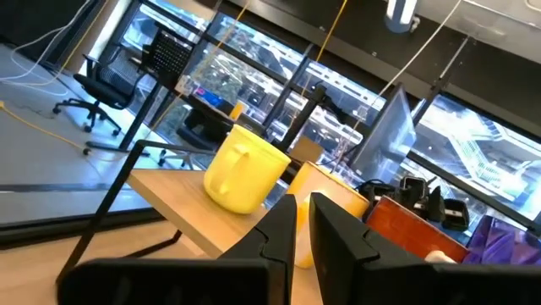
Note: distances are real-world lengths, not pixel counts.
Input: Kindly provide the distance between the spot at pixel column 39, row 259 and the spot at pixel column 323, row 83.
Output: roughly 3.46 m
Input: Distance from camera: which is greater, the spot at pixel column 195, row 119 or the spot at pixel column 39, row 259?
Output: the spot at pixel column 195, row 119
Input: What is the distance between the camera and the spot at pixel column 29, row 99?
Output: roughly 2.68 m
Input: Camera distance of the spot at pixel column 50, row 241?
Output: roughly 0.32 m
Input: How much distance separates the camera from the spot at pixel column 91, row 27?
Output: roughly 3.71 m
